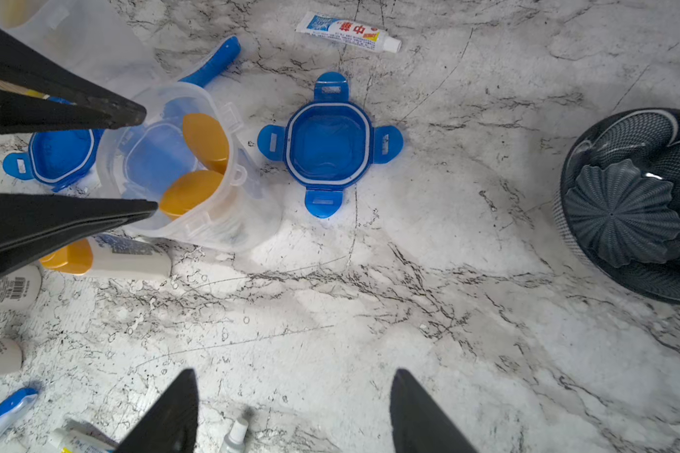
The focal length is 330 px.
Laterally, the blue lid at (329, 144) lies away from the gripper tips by 1 in to the right.
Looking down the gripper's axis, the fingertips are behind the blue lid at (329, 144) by 10 in.
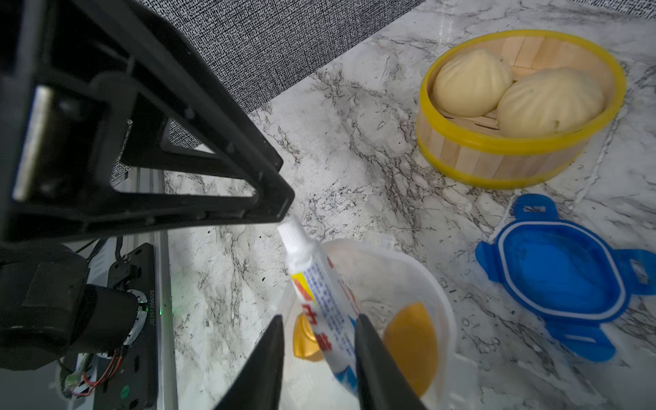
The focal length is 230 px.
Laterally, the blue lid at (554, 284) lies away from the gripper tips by 8 in to the right.
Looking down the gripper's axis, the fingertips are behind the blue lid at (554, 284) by 3 in.
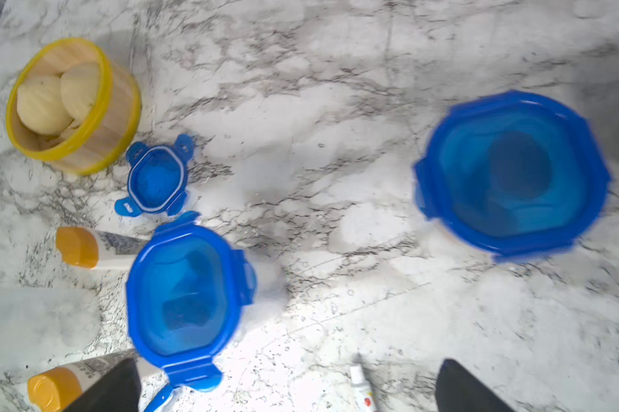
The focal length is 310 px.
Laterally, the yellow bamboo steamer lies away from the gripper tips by 9 in to the left.
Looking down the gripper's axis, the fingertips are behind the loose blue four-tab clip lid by 12 in.
